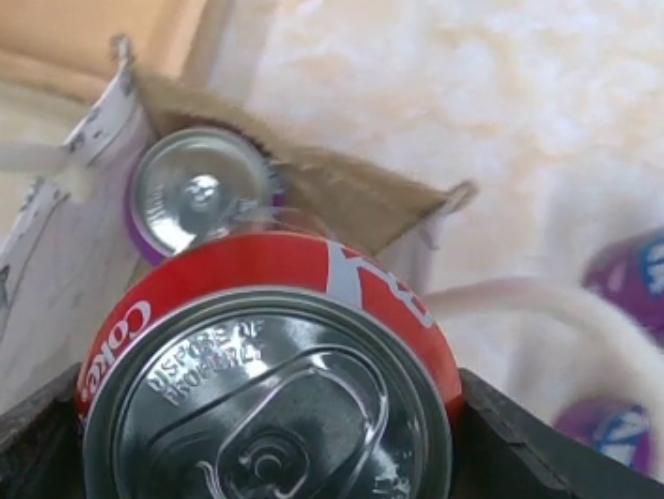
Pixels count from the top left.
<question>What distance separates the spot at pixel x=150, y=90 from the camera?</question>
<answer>about 0.264 meters</answer>
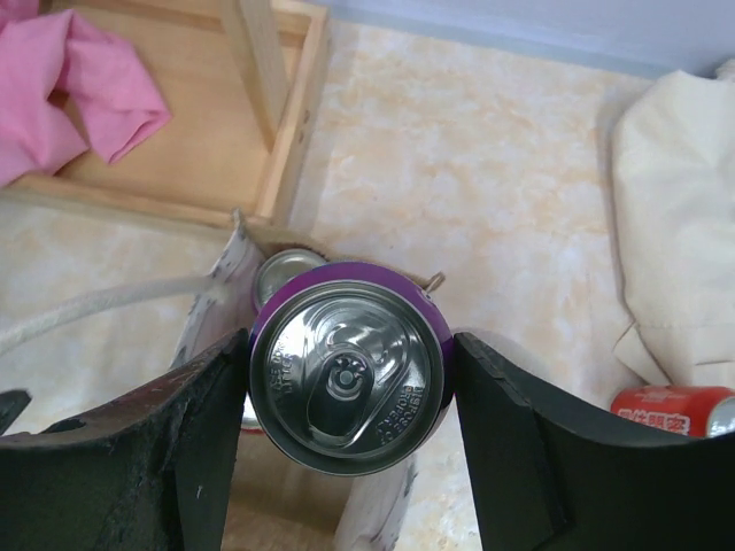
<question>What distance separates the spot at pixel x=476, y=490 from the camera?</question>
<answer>about 0.118 meters</answer>
